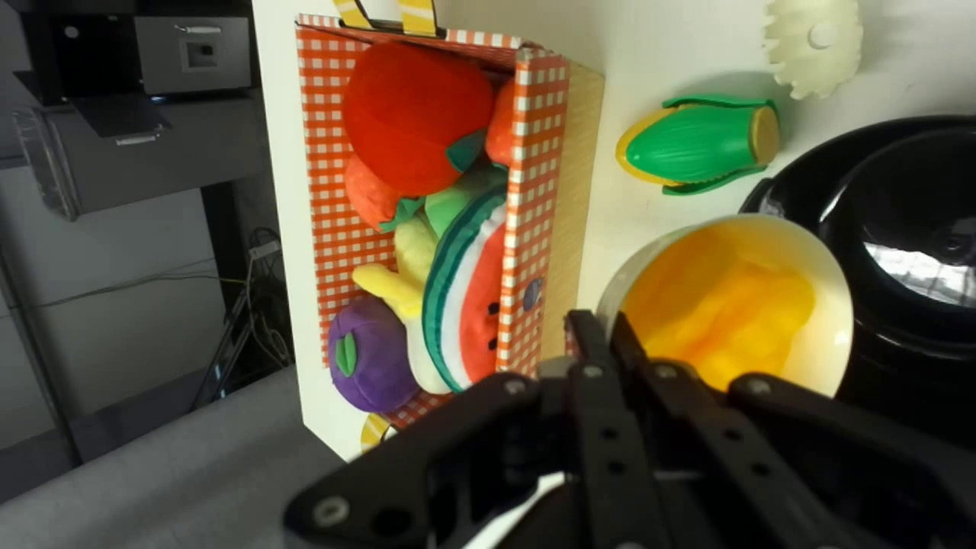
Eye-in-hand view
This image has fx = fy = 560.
**Question:** Whats the length of the toy corn
Round it. Tell me briefly.
**Answer:** around 8 centimeters

**Question:** What's the minimum gripper opening that fits around the toy corn? Round it. Tell me briefly.
**Answer:** 5 centimeters or so.

**Question:** Which sits in front relative to the camera, the toy corn or the white bowl? Tell me briefly.
**Answer:** the white bowl

**Question:** I'm wondering how far the checked box at pixel column 537, row 199 is from the tabletop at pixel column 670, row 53. Round it. Answer in a sentence.
**Answer:** That's roughly 10 centimeters.

